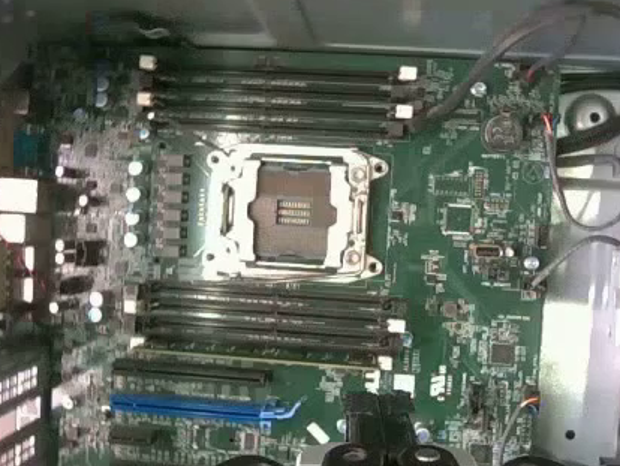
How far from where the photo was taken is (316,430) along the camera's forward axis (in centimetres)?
33.9

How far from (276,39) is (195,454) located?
241 millimetres

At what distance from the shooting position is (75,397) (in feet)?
1.174

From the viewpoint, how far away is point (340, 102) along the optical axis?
328mm

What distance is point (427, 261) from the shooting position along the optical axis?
32.7 cm

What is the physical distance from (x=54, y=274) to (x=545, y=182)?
0.285 metres

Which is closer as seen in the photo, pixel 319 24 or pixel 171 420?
pixel 319 24

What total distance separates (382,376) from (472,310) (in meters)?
0.063

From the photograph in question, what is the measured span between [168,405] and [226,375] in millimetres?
37

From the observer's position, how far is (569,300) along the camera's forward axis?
1.070ft

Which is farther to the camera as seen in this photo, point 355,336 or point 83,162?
point 83,162

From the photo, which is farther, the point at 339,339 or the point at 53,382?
the point at 53,382

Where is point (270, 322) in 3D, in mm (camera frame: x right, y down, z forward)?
(-22, 51, 338)

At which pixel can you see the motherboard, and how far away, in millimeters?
[467,212], 323 millimeters

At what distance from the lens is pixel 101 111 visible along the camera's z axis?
0.350 meters

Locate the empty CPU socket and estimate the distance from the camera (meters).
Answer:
[286,215], 0.334 meters

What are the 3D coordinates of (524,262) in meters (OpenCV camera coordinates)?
(0.119, 0.017, 0.318)

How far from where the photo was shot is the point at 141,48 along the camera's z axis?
34.5 centimetres

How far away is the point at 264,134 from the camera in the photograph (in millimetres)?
336
